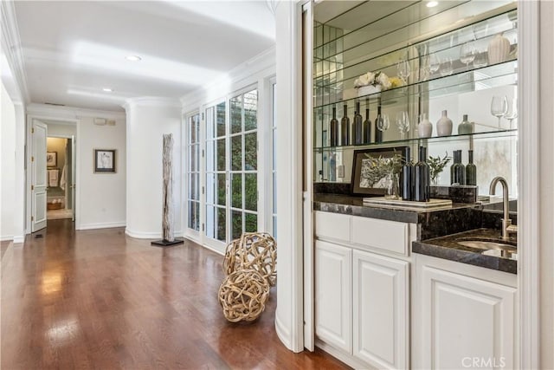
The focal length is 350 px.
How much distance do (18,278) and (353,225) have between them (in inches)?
150

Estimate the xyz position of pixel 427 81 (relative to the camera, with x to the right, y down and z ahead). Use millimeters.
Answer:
(946, -654, 2199)

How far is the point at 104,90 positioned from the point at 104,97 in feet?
1.89

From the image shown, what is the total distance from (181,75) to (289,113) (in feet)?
9.72

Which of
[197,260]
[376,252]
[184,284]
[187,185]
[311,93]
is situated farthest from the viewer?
[187,185]

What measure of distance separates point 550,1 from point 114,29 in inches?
125

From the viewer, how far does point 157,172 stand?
6410 millimetres

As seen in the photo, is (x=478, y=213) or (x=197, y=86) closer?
(x=478, y=213)

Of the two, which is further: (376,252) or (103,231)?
(103,231)

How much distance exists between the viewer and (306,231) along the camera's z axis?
7.36ft

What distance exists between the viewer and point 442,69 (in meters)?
2.17

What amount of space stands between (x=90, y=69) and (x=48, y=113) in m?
3.28

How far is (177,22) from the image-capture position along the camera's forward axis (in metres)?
3.02

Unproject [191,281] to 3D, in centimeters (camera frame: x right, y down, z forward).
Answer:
(-91, 102, 371)

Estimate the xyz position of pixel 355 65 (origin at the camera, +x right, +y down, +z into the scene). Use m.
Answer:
(0.63, -0.95, 2.79)

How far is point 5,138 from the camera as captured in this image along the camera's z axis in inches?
238

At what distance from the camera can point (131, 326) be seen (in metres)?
2.62

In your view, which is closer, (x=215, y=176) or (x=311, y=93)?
(x=311, y=93)

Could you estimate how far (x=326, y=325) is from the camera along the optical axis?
7.04ft

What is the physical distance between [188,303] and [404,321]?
6.54ft

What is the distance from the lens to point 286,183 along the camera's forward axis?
7.58ft

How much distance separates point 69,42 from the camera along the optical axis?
341 cm

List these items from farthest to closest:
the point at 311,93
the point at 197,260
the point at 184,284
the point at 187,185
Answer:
the point at 187,185 → the point at 197,260 → the point at 184,284 → the point at 311,93
